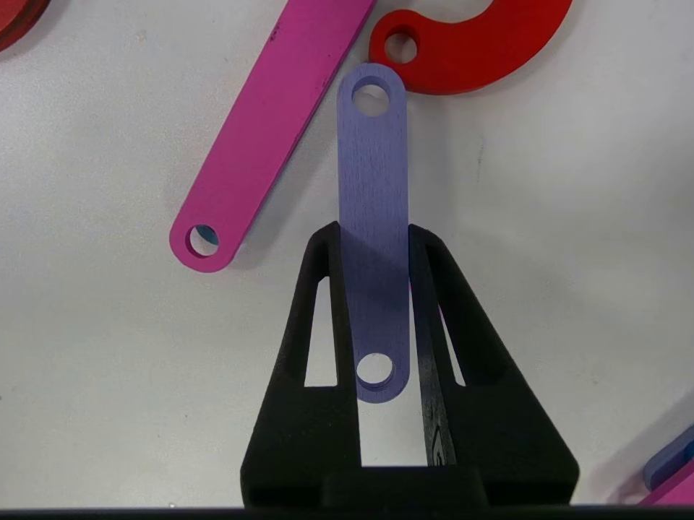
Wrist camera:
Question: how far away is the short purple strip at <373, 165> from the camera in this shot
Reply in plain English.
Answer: It's 116 millimetres away.

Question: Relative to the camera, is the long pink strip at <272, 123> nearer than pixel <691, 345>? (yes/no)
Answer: Yes.

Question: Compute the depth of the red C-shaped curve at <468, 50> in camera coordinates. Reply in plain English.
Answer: It's about 130 millimetres away.

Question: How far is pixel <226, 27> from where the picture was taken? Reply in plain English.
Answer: Its depth is about 134 millimetres.

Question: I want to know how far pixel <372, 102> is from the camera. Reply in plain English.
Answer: Its depth is about 133 millimetres.

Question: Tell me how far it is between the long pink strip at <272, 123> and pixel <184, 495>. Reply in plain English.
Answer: About 130 millimetres, straight-line.

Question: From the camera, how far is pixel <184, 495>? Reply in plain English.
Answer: Maybe 162 millimetres.

